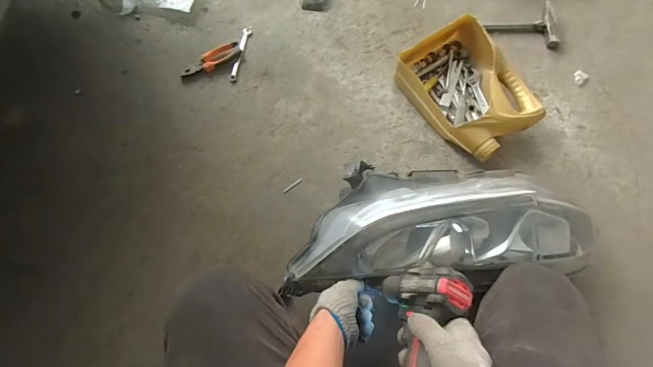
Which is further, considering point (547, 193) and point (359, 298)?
point (547, 193)

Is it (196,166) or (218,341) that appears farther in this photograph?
(196,166)

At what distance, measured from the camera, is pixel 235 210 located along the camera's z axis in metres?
0.80

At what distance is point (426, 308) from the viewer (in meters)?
0.47

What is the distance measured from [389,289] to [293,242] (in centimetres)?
27.6

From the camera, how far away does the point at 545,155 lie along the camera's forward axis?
2.715 ft

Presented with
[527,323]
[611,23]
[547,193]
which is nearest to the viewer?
[527,323]

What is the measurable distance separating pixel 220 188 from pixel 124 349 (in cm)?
35.6

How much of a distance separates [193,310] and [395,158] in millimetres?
531

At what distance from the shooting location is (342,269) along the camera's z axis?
60.9 cm

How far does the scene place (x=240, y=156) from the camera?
0.84 m

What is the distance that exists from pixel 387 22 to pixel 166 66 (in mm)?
569

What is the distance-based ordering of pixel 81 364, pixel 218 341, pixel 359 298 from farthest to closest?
1. pixel 81 364
2. pixel 359 298
3. pixel 218 341

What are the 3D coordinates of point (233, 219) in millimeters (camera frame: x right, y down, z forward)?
(-200, 77, 795)

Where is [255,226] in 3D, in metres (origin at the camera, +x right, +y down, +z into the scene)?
(-0.152, 0.092, 0.791)

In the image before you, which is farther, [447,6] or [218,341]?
[447,6]

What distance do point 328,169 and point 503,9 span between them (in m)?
0.64

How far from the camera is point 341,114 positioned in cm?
86.1

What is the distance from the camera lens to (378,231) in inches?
23.10

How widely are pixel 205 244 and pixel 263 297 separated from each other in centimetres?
34.2

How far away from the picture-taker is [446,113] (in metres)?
0.84

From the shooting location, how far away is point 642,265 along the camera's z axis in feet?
2.41

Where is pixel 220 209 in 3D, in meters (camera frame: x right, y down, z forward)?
(-0.229, 0.057, 0.802)
